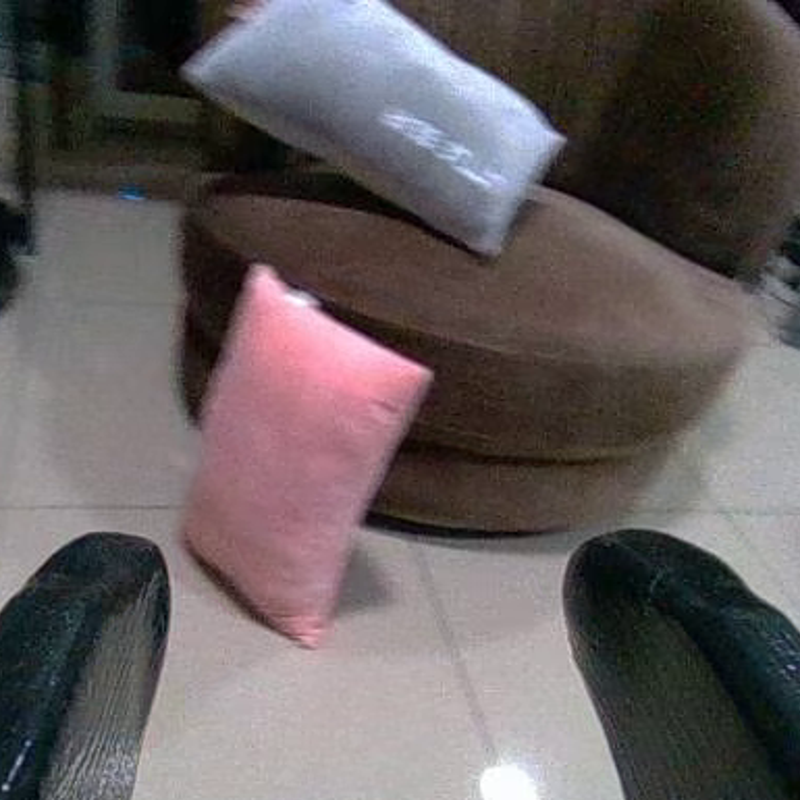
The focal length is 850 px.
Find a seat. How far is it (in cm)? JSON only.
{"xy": [576, 348], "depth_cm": 95.3}
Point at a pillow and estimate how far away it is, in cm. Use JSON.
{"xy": [312, 404], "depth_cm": 87.5}
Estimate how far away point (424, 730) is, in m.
0.95
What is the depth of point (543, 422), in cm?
101.1
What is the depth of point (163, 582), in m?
0.10
